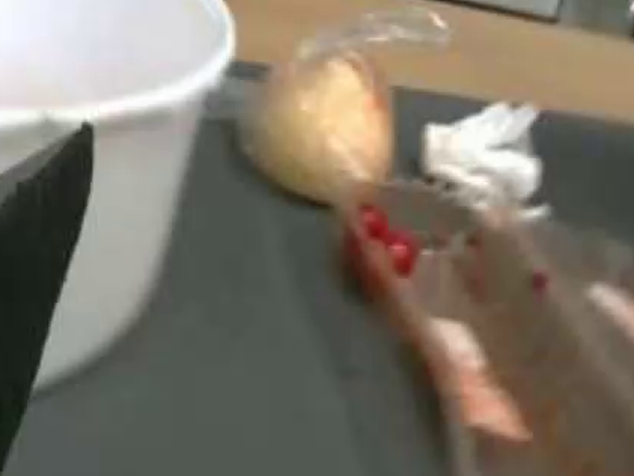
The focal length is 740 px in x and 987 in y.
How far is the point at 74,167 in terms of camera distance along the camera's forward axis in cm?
12.0

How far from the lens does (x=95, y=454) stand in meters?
0.260

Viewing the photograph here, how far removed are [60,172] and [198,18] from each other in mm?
218

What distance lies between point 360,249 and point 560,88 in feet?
1.382

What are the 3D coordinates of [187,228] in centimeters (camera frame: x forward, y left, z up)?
(37.3, 6.6, 0.4)

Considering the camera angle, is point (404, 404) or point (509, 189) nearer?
point (404, 404)

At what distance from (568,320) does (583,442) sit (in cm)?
4.7

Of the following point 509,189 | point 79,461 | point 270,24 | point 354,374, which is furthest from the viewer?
point 270,24

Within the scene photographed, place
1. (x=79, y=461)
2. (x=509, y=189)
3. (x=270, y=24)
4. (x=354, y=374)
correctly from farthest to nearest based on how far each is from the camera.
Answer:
(x=270, y=24) → (x=509, y=189) → (x=354, y=374) → (x=79, y=461)

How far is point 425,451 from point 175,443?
0.099 metres

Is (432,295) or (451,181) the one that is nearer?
(432,295)

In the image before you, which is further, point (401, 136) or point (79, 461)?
point (401, 136)

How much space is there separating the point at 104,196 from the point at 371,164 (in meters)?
0.200

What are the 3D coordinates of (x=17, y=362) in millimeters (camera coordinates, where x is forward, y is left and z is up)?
(101, 41, -13)

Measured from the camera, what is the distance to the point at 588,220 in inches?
19.13

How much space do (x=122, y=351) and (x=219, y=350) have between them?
0.131 ft

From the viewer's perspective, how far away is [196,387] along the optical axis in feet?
0.964

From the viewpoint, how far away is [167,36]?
1.105 feet

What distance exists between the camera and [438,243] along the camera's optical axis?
39.7 cm

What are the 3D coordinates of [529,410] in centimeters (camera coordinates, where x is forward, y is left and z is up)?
(31.7, -9.2, -5.5)

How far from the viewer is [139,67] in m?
0.347

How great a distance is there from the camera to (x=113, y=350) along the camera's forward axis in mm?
298

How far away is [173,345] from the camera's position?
12.12 inches
